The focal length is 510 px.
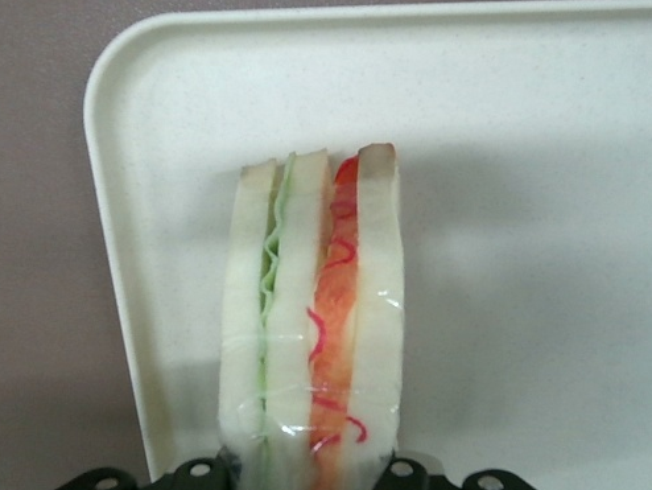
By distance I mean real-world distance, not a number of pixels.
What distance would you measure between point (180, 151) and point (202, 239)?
0.032m

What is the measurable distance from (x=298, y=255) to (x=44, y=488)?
0.177 m

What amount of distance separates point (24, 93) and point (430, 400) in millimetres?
187

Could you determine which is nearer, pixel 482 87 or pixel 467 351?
pixel 482 87

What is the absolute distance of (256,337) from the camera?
0.409 ft

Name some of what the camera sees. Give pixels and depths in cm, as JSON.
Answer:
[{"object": "sandwich", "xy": [313, 322], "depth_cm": 12.3}]

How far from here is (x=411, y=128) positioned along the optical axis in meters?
0.178

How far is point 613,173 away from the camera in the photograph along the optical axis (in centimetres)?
18.0

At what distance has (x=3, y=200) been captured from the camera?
191 millimetres

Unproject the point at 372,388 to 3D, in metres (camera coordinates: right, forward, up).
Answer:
(0.011, 0.117, -0.033)

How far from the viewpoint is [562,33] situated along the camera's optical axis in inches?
6.63

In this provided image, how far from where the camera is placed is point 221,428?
121 millimetres

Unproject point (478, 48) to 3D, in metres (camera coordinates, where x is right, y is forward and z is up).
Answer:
(0.051, 0.170, 0.066)

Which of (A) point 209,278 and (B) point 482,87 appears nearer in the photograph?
(B) point 482,87

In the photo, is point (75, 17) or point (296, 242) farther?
point (75, 17)

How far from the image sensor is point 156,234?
190 mm

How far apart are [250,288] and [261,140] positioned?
0.068 m

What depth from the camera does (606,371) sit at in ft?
0.655
